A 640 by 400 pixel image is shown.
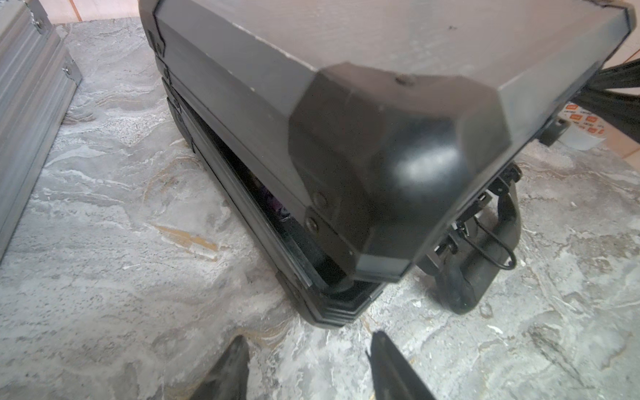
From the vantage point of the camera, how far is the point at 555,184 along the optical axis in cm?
32.2

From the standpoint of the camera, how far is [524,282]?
232mm

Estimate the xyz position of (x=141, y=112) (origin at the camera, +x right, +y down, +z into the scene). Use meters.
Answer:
(-0.165, -0.076, 0.220)

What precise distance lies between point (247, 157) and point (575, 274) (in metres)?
0.33

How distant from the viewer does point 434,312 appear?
194 mm

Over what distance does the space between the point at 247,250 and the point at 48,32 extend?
0.731 ft

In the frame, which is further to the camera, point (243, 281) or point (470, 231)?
point (470, 231)

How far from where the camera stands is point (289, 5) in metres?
0.13

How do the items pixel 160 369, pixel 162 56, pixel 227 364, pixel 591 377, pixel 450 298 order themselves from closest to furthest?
1. pixel 227 364
2. pixel 160 369
3. pixel 162 56
4. pixel 450 298
5. pixel 591 377

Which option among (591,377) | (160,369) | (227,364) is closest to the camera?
(227,364)

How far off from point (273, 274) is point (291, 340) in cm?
4.3

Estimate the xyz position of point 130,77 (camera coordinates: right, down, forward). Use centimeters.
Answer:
(-18.8, -11.3, 23.7)

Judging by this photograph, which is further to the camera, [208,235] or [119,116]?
[119,116]

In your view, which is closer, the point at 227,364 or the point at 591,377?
the point at 227,364

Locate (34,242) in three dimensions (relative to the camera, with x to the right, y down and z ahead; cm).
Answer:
(-18.5, 2.5, 15.0)

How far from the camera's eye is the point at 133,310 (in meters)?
0.15

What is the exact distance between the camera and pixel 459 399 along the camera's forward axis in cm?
16.8

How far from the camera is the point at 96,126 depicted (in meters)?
0.20

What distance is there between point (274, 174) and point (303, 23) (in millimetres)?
64

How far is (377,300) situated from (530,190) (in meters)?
0.25

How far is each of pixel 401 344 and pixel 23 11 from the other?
0.34 metres

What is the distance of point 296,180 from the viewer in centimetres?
10.0

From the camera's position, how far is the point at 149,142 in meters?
0.21
